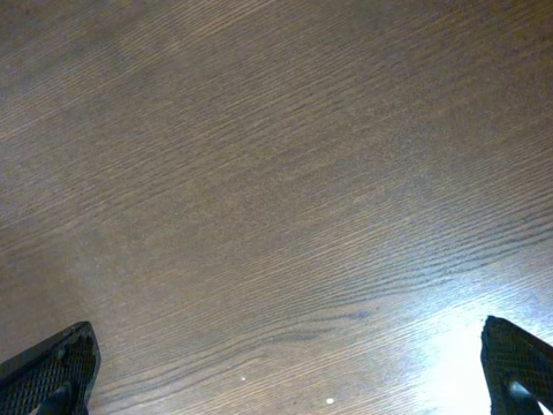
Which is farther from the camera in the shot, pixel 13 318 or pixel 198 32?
pixel 13 318

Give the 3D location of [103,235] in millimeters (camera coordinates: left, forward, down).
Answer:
(155, 332, 25)

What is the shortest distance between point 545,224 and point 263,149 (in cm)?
24.3

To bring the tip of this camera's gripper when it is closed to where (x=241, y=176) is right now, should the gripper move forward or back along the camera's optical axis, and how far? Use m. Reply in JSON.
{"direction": "forward", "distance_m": 0.226}

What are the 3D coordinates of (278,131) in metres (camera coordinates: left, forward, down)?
(-0.001, 0.316, -0.064)

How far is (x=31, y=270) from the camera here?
0.34 metres

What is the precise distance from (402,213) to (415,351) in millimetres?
119

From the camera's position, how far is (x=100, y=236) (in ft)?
1.09

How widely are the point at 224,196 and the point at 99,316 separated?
0.521 ft

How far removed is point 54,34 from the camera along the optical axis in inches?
12.73

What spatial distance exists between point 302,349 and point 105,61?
0.998ft

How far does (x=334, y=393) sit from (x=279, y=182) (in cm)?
19.2

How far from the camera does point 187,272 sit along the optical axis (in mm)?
330

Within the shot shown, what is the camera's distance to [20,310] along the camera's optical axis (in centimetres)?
34.2

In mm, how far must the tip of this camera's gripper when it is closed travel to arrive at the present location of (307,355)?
253

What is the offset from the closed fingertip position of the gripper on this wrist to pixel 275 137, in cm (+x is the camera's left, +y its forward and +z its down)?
(0.0, 22.2, -9.4)

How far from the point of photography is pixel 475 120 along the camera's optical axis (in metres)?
0.30

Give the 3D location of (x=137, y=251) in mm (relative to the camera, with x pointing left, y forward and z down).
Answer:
(123, 331, 39)

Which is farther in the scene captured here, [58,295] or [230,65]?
[58,295]

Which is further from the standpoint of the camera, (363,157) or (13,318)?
(13,318)

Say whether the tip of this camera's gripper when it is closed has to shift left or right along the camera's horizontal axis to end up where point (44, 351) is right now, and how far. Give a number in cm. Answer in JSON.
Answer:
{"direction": "left", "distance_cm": 4.7}

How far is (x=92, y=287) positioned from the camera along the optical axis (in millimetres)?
336

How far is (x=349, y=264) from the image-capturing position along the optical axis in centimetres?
32.0

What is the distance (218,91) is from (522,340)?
0.951 feet

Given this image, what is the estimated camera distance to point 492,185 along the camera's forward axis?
30.8cm
